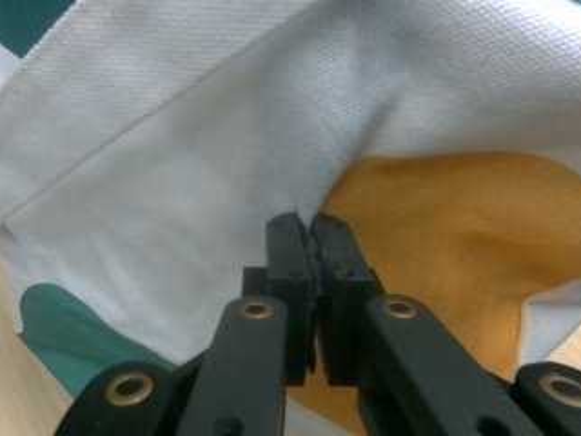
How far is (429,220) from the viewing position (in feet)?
0.332

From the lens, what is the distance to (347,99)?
0.290 ft

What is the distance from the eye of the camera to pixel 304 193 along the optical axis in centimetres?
10.6

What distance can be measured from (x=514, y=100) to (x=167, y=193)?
0.111m

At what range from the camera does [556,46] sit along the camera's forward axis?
0.232 ft

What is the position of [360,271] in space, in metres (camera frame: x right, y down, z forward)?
(0.014, 0.011, 0.080)

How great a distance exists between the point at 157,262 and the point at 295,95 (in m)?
0.104

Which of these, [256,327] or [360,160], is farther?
[360,160]

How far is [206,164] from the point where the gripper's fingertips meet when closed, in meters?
0.040

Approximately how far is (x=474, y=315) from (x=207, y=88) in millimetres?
95

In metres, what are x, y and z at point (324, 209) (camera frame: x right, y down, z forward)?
(0.009, -0.002, 0.111)

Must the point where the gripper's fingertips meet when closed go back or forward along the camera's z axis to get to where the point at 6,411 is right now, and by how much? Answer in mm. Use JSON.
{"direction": "forward", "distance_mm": 104}

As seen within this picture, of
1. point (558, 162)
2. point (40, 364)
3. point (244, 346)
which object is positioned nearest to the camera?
point (244, 346)

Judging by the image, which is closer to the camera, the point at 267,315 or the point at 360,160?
the point at 267,315

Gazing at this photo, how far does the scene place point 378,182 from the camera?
0.099 meters

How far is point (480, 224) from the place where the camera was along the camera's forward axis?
0.102 meters

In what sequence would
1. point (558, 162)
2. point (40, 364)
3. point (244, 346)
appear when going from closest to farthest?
point (244, 346), point (558, 162), point (40, 364)

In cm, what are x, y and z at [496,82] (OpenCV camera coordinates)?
(3.9, -2.5, 7.6)

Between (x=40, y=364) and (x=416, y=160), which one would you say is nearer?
(x=416, y=160)

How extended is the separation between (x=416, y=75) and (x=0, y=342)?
0.925 feet

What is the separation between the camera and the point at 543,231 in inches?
4.49

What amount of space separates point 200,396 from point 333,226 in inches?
2.30

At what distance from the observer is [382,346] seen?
65 millimetres

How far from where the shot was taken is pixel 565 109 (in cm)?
7.6

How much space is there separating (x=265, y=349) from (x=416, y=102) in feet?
0.197

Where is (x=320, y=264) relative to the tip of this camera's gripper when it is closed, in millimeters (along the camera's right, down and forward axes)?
(5, 4, -24)

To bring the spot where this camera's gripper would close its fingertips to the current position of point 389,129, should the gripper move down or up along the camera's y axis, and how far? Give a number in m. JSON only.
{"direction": "up", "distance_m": 0.026}
